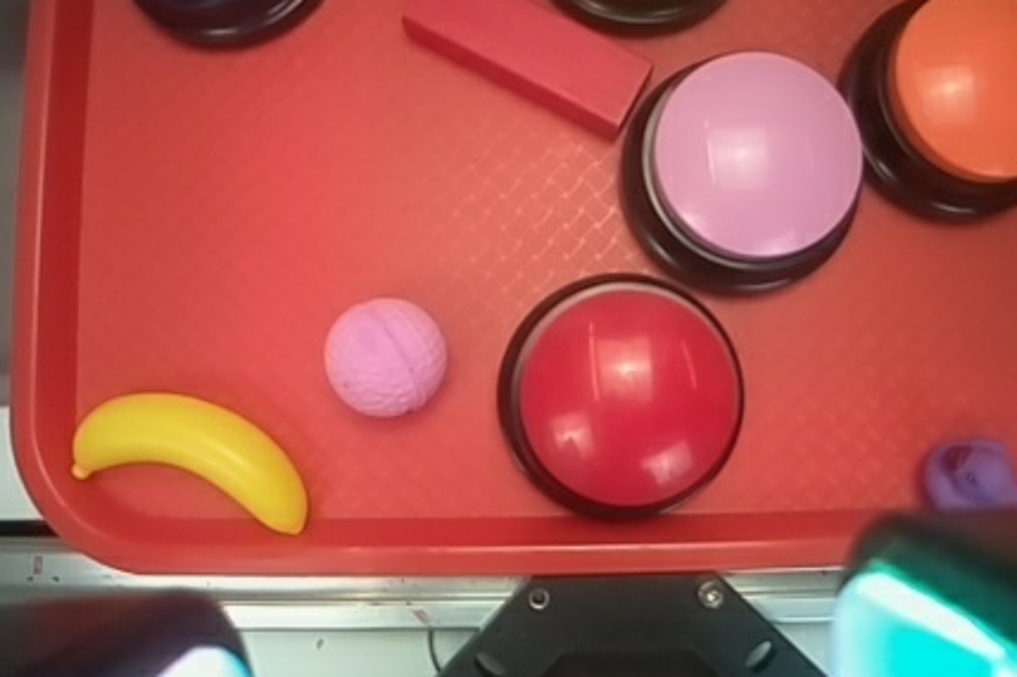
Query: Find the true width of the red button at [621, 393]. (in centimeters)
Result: roughly 7.9 cm
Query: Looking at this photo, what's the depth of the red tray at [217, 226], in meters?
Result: roughly 0.282 m
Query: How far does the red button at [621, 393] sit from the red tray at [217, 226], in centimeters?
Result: roughly 15.9 cm
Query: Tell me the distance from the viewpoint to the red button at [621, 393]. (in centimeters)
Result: roughly 24.5 cm
